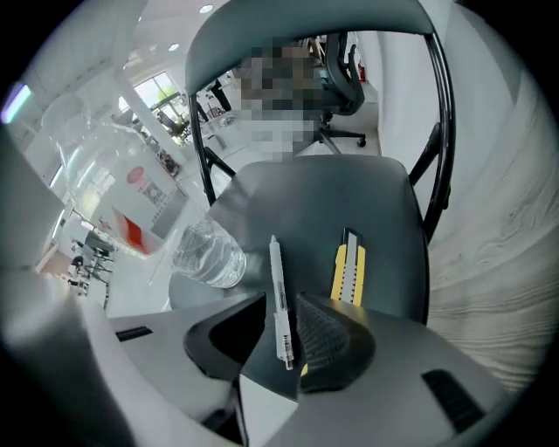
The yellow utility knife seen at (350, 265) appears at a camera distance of 12.6 cm.
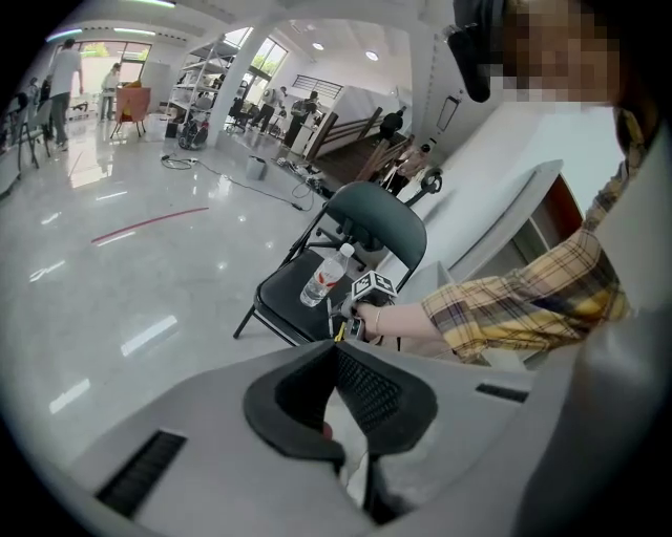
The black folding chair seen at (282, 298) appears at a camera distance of 43.1 cm.
